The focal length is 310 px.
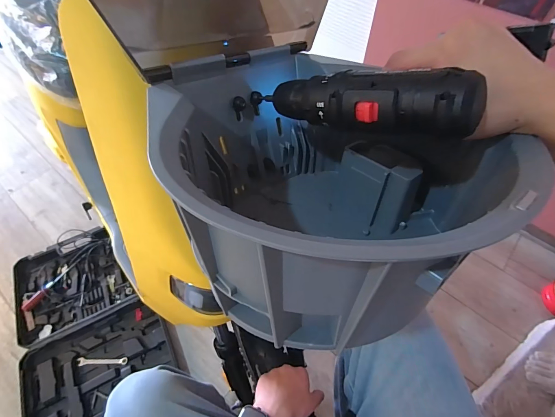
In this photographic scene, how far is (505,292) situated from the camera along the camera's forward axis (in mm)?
1071

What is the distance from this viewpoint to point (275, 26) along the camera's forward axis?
0.412 metres

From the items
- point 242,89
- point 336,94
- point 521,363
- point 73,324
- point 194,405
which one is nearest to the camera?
point 336,94

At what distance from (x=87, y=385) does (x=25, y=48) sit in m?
0.874

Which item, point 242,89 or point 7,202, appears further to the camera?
point 7,202

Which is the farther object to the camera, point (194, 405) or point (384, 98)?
point (194, 405)

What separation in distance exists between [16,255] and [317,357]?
113.7cm

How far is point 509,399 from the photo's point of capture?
0.827 meters

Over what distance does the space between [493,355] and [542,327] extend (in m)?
0.185

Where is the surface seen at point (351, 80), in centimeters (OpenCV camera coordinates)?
(6.0, -10.5, 25.4)

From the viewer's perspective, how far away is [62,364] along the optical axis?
0.915 metres

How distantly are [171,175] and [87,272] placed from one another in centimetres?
109.9

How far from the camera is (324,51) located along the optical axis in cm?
121.0

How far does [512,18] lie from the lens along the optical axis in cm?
74.1

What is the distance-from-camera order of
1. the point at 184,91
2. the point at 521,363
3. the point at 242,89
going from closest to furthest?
the point at 184,91
the point at 242,89
the point at 521,363

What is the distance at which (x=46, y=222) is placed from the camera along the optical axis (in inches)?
48.36

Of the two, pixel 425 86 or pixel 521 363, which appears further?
pixel 521 363

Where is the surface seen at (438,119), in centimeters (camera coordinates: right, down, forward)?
(11.1, -6.1, 21.3)

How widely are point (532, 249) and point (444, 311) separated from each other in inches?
17.77

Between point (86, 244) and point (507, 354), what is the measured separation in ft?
4.709

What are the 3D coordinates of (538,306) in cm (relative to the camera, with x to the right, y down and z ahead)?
(87.4, 32.7, 103.9)

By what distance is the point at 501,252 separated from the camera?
1.158m

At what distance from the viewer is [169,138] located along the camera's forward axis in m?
0.213
